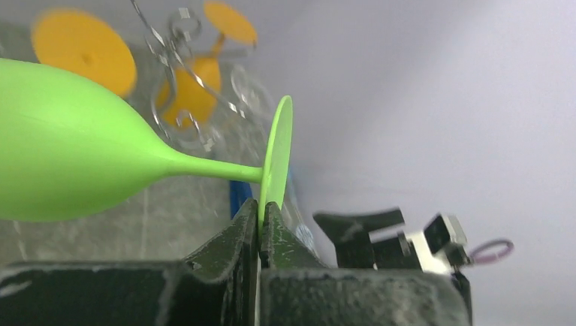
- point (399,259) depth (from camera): 0.41 m
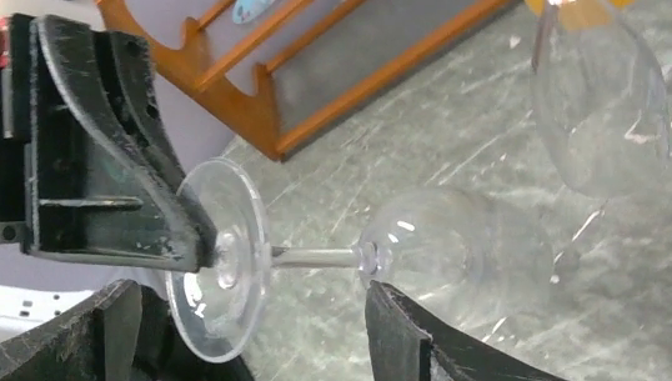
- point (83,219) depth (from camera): 0.22 m
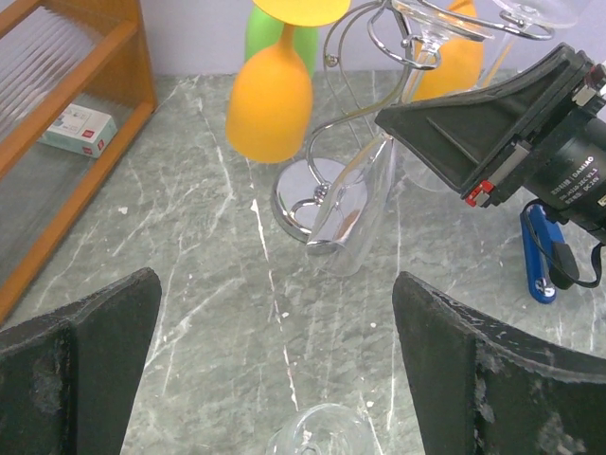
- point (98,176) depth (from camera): 0.54 m
